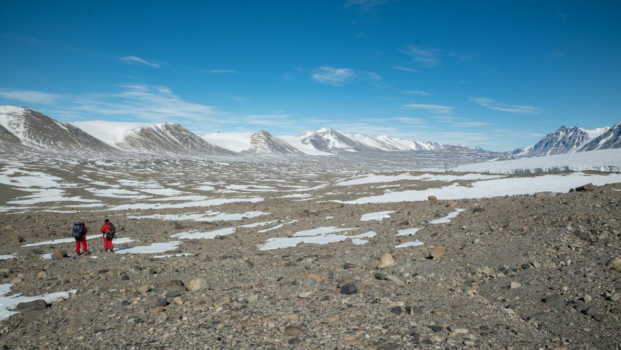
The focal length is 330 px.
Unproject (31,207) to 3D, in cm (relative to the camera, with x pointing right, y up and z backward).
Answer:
(-4399, -520, -5146)

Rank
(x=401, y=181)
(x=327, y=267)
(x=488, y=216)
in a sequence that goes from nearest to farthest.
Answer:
1. (x=327, y=267)
2. (x=488, y=216)
3. (x=401, y=181)

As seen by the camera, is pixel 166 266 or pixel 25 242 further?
pixel 25 242

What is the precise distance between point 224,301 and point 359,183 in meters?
50.7

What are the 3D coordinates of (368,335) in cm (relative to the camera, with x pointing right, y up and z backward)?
(128, -354, -721)

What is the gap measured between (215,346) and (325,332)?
7.83 feet

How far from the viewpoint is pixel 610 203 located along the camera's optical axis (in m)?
16.6

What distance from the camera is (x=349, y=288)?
31.9 feet

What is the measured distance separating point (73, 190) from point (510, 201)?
284 feet

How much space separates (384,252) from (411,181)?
121ft

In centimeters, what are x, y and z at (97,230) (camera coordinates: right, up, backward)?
(-1733, -451, -2657)

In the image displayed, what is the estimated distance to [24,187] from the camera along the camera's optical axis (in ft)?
256

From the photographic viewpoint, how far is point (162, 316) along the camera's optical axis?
331 inches

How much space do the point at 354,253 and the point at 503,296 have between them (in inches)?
253

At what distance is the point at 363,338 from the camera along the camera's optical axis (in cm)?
710

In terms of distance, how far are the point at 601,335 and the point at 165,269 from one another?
43.7 ft

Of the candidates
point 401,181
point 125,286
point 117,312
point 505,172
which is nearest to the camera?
point 117,312

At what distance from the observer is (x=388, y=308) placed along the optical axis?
858cm

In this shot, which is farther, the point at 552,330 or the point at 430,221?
the point at 430,221

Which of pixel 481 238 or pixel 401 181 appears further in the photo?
pixel 401 181

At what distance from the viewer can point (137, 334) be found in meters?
7.46

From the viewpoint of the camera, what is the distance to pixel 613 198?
17.7 m

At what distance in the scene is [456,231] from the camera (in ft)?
54.2
